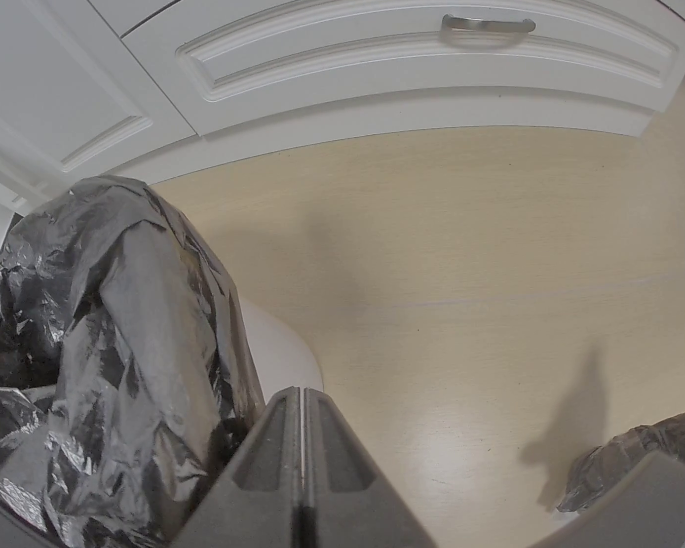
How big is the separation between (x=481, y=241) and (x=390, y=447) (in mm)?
248

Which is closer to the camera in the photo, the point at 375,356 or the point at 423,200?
the point at 375,356

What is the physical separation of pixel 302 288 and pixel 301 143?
23.0 centimetres

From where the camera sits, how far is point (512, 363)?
0.246m

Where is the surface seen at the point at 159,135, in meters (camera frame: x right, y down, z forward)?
(-0.278, -0.216, 0.299)

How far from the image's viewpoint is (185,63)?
0.676 feet

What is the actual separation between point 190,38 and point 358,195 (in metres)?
0.282

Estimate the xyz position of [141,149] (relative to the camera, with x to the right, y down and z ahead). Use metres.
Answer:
(-0.331, -0.210, 0.318)

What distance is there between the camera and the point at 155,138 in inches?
11.96

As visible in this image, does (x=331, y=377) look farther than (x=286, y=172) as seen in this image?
No

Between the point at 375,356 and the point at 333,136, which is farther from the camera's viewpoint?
the point at 333,136

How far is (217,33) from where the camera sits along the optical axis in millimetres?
183

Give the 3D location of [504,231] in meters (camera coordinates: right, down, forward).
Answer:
(0.200, -0.049, 0.292)

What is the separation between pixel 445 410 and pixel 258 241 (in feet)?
0.994

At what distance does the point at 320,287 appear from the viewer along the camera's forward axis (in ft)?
0.996

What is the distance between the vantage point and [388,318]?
281 mm

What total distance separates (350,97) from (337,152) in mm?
90

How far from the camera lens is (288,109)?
0.974 ft

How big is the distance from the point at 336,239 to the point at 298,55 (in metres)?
0.224

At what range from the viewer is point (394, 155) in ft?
1.143

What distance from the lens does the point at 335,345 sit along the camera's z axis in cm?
27.9
